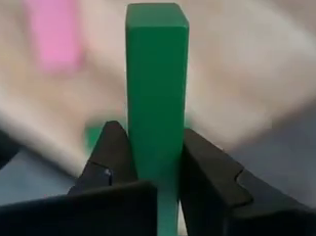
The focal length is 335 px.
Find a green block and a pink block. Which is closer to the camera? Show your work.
Green block: at (158, 84), depth: about 8.5 cm
Pink block: at (50, 2), depth: about 19.6 cm
Depths: 8.5 < 19.6
Closer to the camera: green block
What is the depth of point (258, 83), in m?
0.208
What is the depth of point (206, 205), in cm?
7.5
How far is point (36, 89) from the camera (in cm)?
24.4
